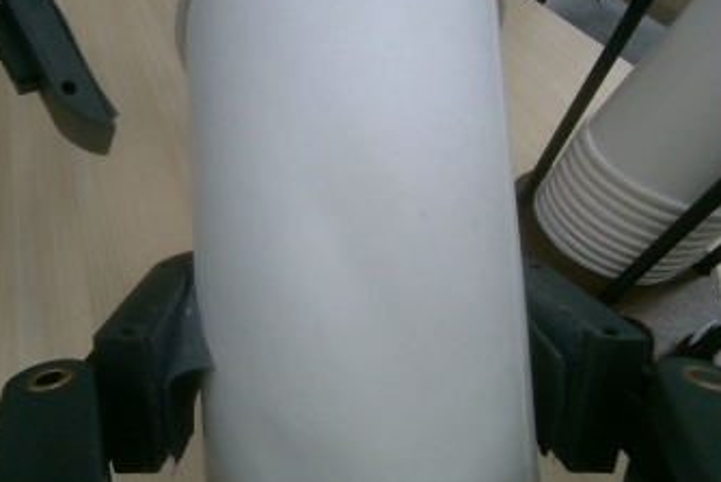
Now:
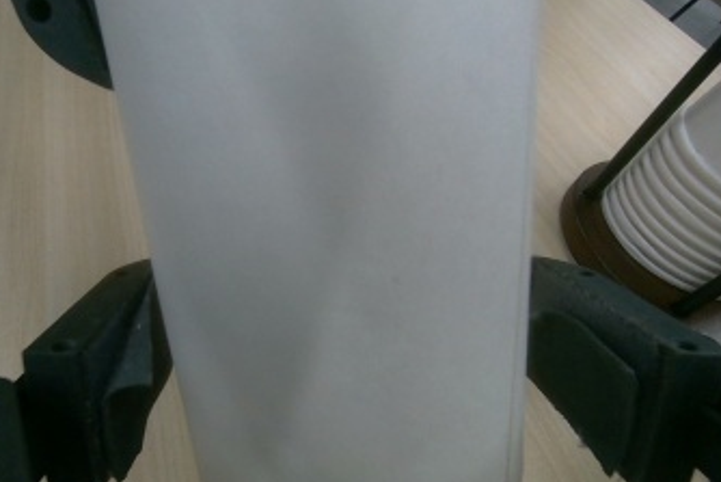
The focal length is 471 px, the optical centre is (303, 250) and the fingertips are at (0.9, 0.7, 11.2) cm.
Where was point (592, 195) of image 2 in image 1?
[525, 200]
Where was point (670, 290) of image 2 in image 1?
[597, 278]
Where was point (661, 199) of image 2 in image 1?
[579, 199]
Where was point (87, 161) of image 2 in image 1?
[54, 205]
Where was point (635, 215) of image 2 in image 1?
[561, 214]
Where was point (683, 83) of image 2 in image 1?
[582, 93]
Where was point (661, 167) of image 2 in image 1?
[576, 170]
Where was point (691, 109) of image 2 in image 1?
[594, 116]
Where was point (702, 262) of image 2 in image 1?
[620, 251]
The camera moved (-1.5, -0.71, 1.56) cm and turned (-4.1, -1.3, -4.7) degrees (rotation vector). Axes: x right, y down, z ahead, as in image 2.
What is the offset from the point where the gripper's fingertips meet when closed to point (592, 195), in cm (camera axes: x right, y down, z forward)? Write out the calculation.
Match in image 1: (525, 200)
Lens distortion: small
Without the rotation = (525, 200) rotated by (4.1, 1.3, 4.7) degrees = (545, 184)
Parallax in x = 545 - 592 = -47 px
Pixels from centre = 545 - 303 = 242 px
Depth = (focal length * move right - pixels from centre * move ahead) / parallax = (471 * (-1.5) - 242 * 1.56) / (-47) = (-706.5 - 377.52) / (-47) = -1084.02 / (-47) = 23.1 cm
Right of the camera = (x - centre x) * depth / focal length = (592 - 303) * 23.1 / 471 = 14.2 cm
Down from the camera = (y - centre y) * depth / focal length = (195 - 250) * 23.1 / 471 = -2.7 cm
Offset = (right, down, depth) - fingertips = (14.2, -2.7, 23.1) - (0.9, 0.7, 11.2) = (13.3, -3.4, 11.9) cm
Between the fingers? no
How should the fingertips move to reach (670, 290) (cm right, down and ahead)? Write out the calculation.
Match in image 1: (597, 278)
Lens distortion: small
Without the rotation = (597, 278) rotated by (4.1, 1.3, 4.7) degrees = (609, 269)
Parallax in x = 609 - 670 = -61 px
Pixels from centre = 609 - 303 = 306 px
Depth = (focal length * move right - pixels from centre * move ahead) / parallax = (471 * (-1.5) - 306 * 1.56) / (-61) = (-706.5 - 477.36) / (-61) = -1183.86 / (-61) = 19.4 cm
Right of the camera ≈ 15.3 cm
Down from the camera ≈ 1.7 cm
Offset = (right, down, depth) - fingertips = (15.3, 1.7, 19.4) - (0.9, 0.7, 11.2) = (14.4, 1.0, 8.2) cm
Between the fingers? no
